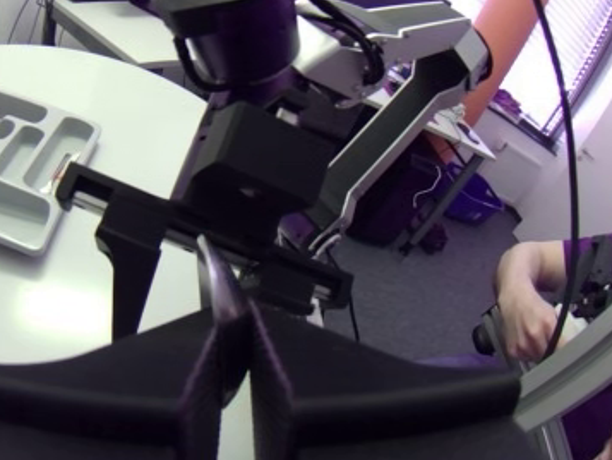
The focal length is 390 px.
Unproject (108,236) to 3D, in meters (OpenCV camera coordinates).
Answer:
(-0.083, 0.003, 0.150)

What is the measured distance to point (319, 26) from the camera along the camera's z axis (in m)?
0.206

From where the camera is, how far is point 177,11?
136mm

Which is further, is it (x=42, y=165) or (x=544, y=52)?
(x=544, y=52)

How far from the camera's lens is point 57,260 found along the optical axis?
0.396 metres

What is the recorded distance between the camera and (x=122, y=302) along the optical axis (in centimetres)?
15.6

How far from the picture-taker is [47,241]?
37.6 cm

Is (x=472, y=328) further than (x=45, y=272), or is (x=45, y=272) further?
(x=472, y=328)

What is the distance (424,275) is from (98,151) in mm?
1793

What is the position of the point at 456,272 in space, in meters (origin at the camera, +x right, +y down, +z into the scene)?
(0.912, 0.255, 2.206)

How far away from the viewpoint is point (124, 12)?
1.047 meters

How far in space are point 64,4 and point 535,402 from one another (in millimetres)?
1438

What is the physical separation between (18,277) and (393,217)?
1701 millimetres

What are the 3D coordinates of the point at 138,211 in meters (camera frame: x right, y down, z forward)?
(-0.074, -0.008, 0.160)

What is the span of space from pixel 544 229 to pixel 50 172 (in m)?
3.540

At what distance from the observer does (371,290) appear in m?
1.733

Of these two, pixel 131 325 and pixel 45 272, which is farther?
pixel 45 272

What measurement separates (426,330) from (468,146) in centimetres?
84.5

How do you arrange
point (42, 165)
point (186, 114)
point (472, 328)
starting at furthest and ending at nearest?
1. point (472, 328)
2. point (186, 114)
3. point (42, 165)

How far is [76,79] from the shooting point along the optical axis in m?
0.665

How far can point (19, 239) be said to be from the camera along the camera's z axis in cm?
38.2

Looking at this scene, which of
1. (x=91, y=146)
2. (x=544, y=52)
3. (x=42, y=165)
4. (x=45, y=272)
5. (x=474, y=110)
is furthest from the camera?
(x=544, y=52)

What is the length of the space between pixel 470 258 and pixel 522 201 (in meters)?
1.417
